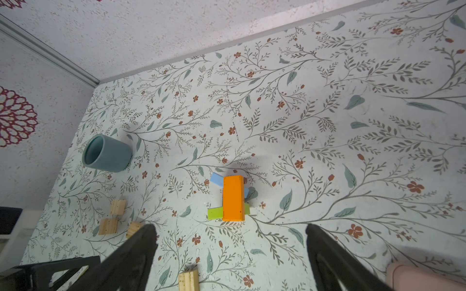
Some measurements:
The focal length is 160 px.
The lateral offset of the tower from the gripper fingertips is 5 millimetres right.
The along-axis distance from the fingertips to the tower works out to 111 millimetres.
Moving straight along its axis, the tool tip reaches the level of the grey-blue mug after 260 millimetres.
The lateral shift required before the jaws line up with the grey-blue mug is 280 millimetres left.
